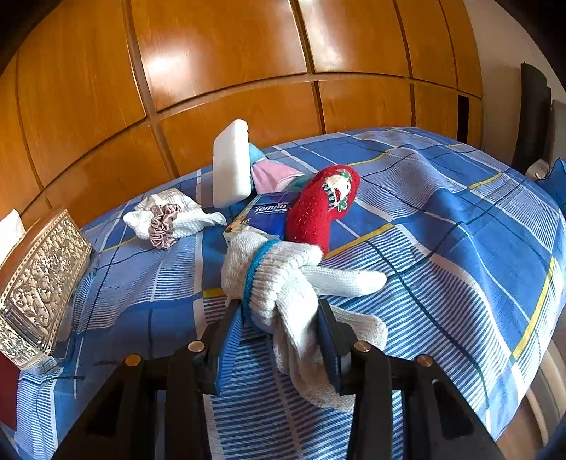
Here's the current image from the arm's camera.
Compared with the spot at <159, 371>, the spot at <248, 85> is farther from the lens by 13 inches.
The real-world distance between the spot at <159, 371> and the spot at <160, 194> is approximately 11 inches.
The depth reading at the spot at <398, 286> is 5 inches.
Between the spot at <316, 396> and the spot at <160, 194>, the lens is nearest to the spot at <316, 396>.
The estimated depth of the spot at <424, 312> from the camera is 4 inches.
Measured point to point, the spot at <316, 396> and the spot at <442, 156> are 17 inches apart.
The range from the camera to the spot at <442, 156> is 12 inches.
